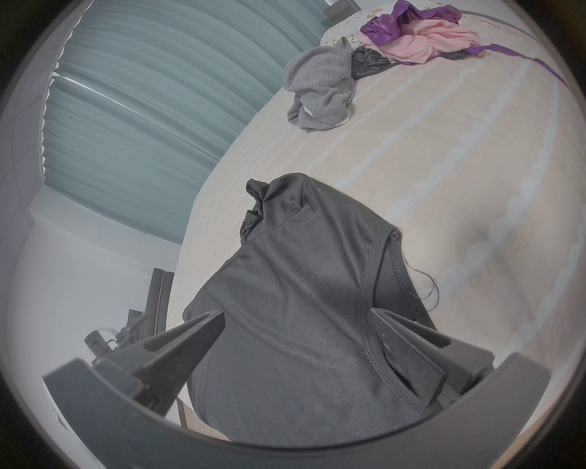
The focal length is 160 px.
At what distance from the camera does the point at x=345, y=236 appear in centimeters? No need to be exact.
15 cm
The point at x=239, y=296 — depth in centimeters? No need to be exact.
25 cm
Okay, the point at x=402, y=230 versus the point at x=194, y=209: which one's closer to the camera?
the point at x=402, y=230
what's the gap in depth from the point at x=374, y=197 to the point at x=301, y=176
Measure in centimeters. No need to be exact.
6 cm
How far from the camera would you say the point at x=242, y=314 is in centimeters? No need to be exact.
23 cm
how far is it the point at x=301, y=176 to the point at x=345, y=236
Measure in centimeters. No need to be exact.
11 cm
